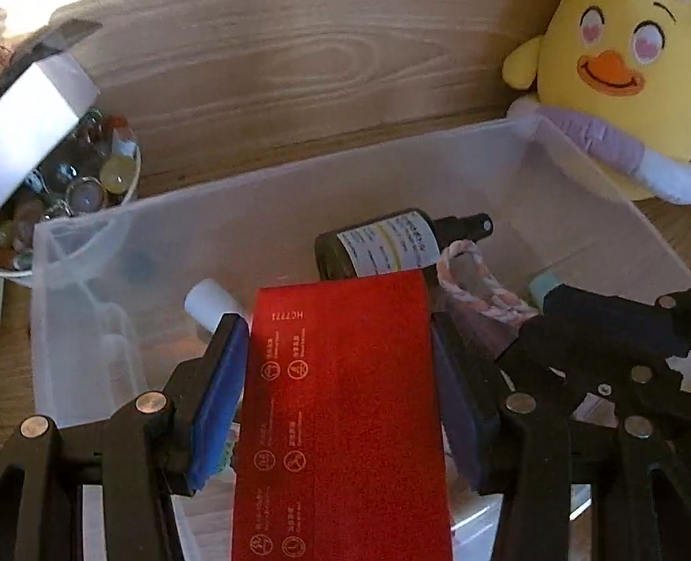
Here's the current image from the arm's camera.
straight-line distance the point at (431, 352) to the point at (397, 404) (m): 0.017
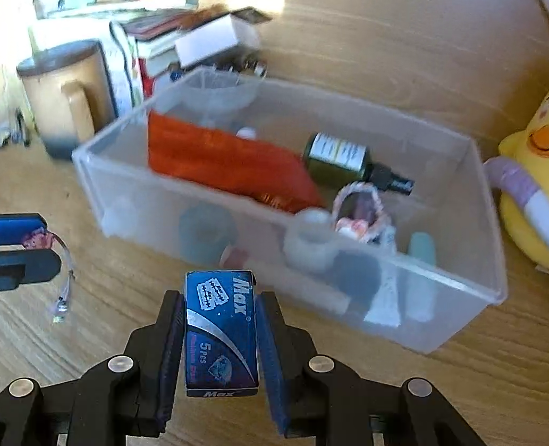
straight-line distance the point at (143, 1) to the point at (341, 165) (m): 0.293
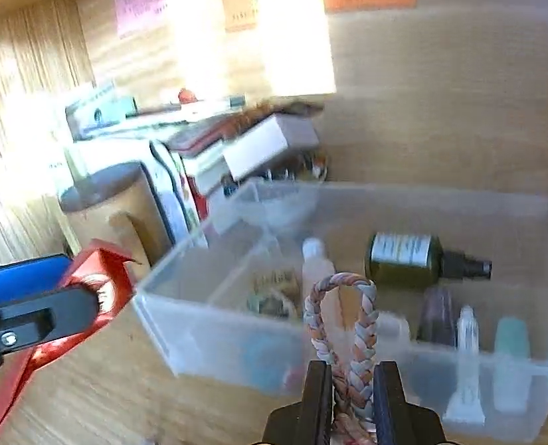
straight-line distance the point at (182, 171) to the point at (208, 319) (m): 0.217
